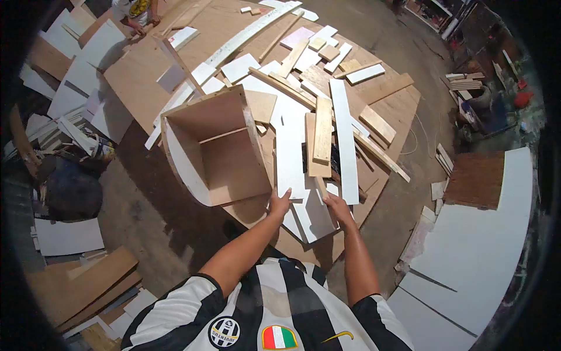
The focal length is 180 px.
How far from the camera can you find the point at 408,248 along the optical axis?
4.104 ft

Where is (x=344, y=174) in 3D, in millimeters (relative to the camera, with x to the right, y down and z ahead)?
(268, 22, 692)

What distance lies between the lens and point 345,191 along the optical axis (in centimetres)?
67.8

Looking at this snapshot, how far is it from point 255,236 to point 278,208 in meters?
0.153

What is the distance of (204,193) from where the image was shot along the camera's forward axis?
67.4cm

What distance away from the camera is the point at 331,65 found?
0.800 meters

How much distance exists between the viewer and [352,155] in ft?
2.294

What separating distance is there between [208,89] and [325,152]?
577 mm

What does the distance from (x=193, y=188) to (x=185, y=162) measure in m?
0.094

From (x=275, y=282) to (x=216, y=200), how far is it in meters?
0.450

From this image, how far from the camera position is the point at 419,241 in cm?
121.0

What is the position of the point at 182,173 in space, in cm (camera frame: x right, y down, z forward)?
(-31.1, 1.5, 52.2)

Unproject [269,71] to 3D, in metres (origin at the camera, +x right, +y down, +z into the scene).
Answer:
(-0.042, -0.471, 0.782)

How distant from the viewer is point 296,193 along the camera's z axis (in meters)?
0.699

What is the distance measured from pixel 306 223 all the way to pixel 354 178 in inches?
10.50

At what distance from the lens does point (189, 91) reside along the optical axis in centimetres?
76.9

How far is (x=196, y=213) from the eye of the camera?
4.736 ft

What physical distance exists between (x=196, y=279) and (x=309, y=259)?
53.9cm
